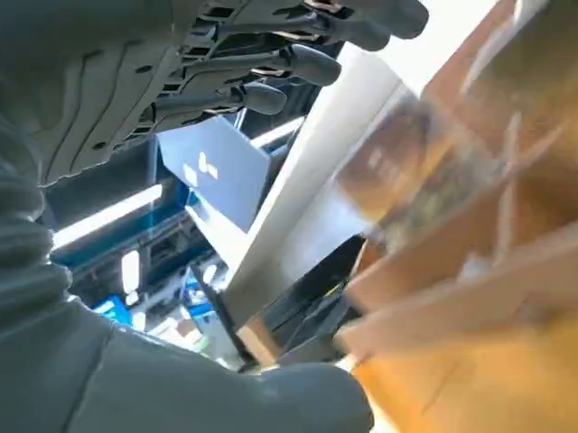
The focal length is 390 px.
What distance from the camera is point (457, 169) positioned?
10.8 centimetres

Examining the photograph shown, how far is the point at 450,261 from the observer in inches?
4.97

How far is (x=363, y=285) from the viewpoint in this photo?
16.9cm

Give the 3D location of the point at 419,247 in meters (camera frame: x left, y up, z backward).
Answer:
(-0.046, -0.011, -0.133)

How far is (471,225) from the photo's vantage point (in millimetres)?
113

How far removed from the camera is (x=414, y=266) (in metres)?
0.139

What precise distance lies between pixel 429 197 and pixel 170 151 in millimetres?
729

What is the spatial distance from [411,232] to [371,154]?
3.1cm

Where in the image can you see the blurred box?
(531, 271)

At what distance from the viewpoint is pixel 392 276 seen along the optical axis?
0.151 meters

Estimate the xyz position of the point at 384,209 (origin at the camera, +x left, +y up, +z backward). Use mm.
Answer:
(-34, 2, -137)

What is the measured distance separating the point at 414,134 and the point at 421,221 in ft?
0.103

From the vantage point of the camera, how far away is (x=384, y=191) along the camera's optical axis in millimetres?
132

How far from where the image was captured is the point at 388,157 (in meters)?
0.123
